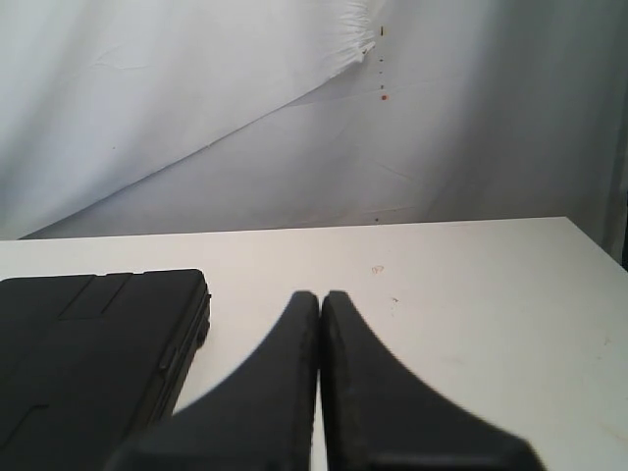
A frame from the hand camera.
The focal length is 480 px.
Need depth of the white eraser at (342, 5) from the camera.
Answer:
can't see any white eraser
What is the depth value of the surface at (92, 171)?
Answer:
~90.4 centimetres
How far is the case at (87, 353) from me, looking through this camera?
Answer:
~37.6 centimetres
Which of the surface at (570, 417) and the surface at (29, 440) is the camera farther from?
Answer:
the surface at (570, 417)
